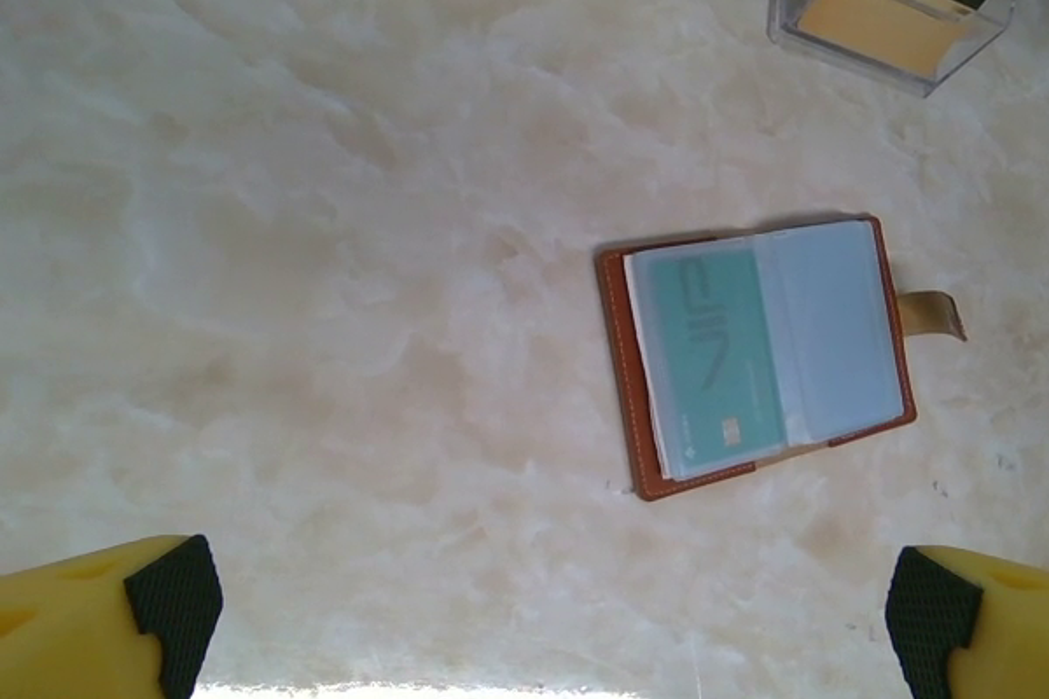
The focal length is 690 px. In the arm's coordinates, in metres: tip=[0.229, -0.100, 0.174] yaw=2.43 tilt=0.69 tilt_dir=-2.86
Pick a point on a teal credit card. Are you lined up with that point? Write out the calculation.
Teal credit card: at (708, 345)
Spot straight below the gripper: (362, 465)
Offset right in the image ≈ 0.138 m
Offset up in the image ≈ 0.047 m
Image right, in the arm's axes = (cos(yaw), sin(yaw)) = (cos(2.43), sin(2.43)) = (-0.757, 0.653)
Image up, in the arm's axes = (-sin(yaw), cos(yaw)) = (-0.653, -0.757)
Move = offset right × image right + offset up × image up = 0.138 × (-0.757, 0.653) + 0.047 × (-0.653, -0.757) = (-0.135, 0.055) m
Goal = tip + move = (0.229, -0.100) + (-0.135, 0.055) = (0.094, -0.045) m
Distance to move = √((-0.135)² + 0.055²) = 0.146 m
Lined up (within 0.02 m)? 0.146 ≥ 0.02, so no
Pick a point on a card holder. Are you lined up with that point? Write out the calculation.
Card holder: at (761, 357)
Spot straight below the gripper: (362, 465)
Offset right in the image ≈ 0.165 m
Offset up in the image ≈ 0.042 m
Image right, in the arm's axes = (cos(yaw), sin(yaw)) = (cos(2.43), sin(2.43)) = (-0.757, 0.653)
Image up, in the arm's axes = (-sin(yaw), cos(yaw)) = (-0.653, -0.757)
Move = offset right × image right + offset up × image up = 0.165 × (-0.757, 0.653) + 0.042 × (-0.653, -0.757) = (-0.152, 0.076) m
Goal = tip + move = (0.229, -0.100) + (-0.152, 0.076) = (0.077, -0.024) m
Distance to move = √((-0.152)² + 0.076²) = 0.170 m
Lined up (within 0.02 m)? 0.170 ≥ 0.02, so no
